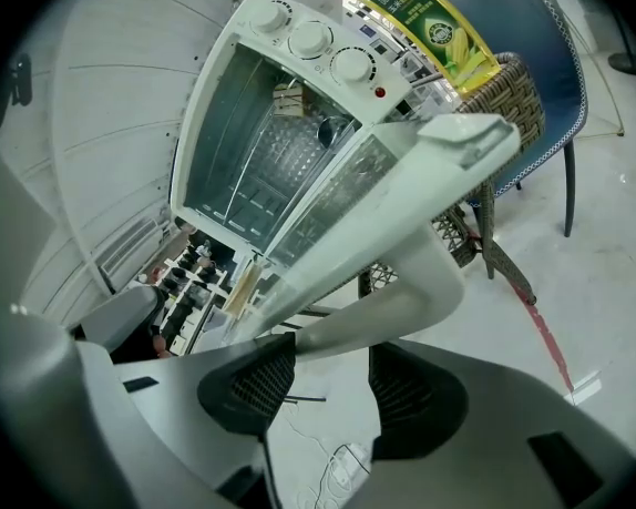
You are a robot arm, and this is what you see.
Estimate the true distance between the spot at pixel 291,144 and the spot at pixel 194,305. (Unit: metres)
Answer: 2.804 metres
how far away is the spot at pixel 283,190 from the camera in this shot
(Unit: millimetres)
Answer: 512 millimetres
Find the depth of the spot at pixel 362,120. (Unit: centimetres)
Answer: 17.1 centimetres
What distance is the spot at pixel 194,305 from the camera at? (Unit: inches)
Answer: 87.7 inches
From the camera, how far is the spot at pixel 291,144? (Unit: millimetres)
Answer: 413 millimetres
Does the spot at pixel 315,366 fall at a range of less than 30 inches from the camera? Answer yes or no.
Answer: no
